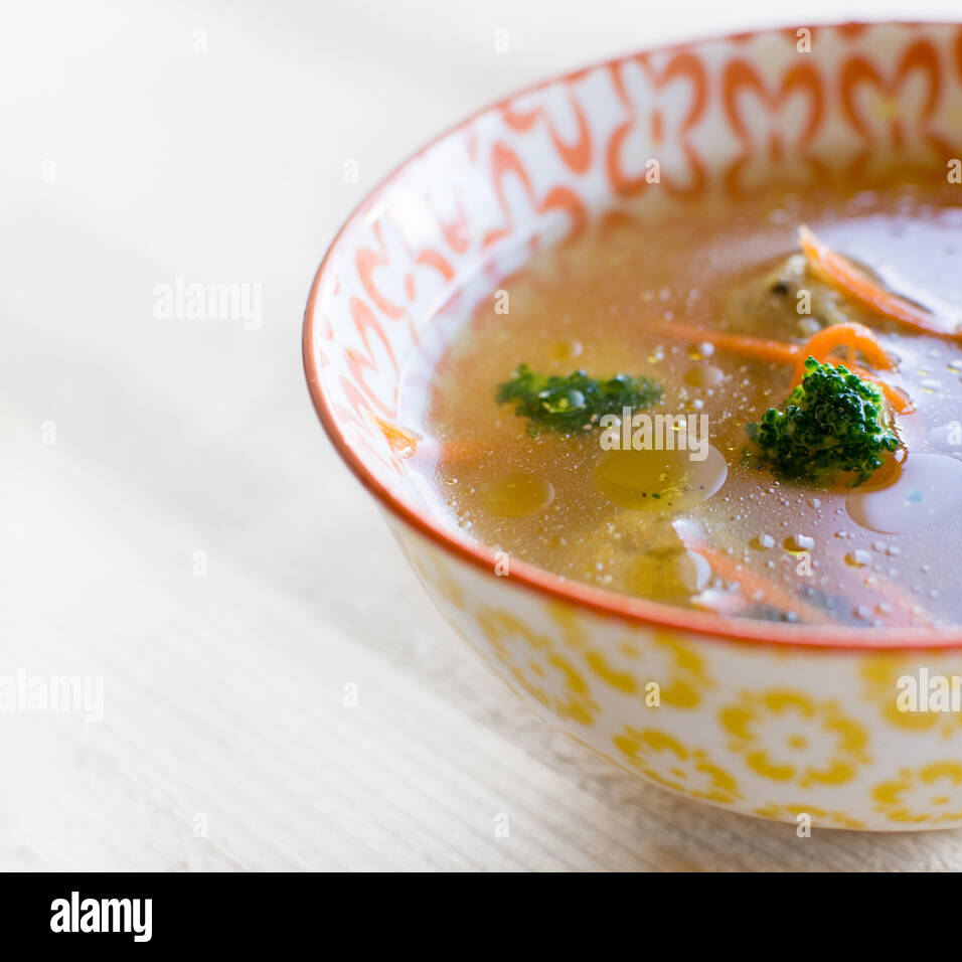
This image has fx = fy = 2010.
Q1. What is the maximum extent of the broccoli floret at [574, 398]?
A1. 23 millimetres

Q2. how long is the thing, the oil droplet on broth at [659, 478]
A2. 17 millimetres

